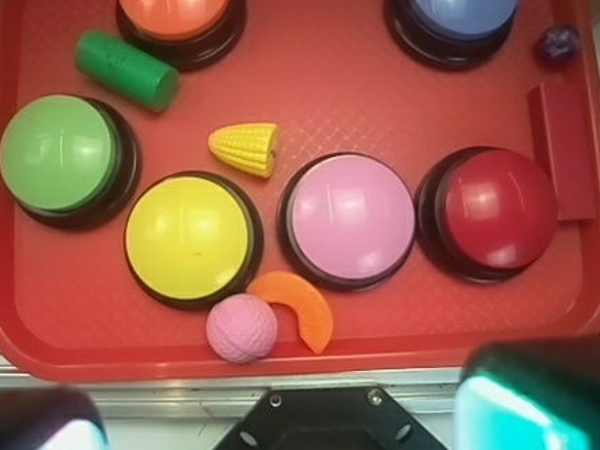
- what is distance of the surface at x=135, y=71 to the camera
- The surface at x=135, y=71 sits about 28.1 centimetres away.
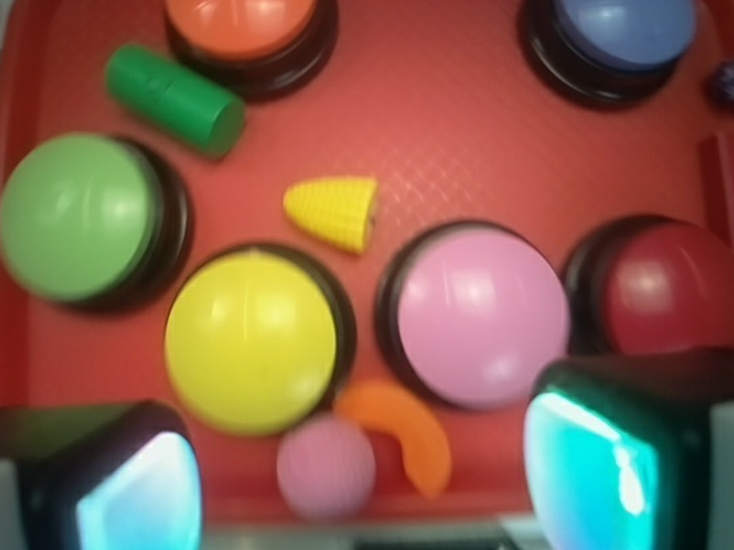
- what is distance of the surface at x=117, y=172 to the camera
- The surface at x=117, y=172 sits about 18.6 centimetres away.
